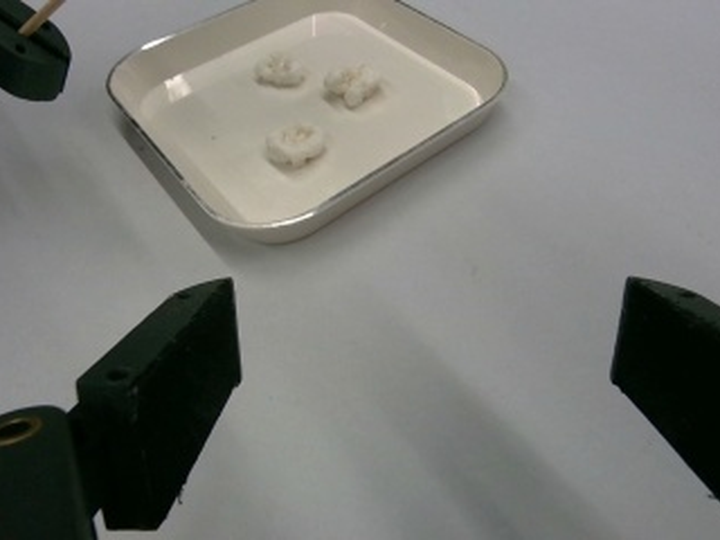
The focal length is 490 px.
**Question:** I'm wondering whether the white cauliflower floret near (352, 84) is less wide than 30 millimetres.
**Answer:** Yes.

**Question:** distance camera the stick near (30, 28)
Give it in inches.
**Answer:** 6.2 inches.

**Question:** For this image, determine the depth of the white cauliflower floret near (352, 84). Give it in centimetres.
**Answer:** 23.0 centimetres.

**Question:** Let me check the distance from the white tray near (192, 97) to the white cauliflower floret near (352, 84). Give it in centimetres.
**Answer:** 8.3 centimetres.

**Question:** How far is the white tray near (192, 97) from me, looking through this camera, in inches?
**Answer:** 9.7 inches.

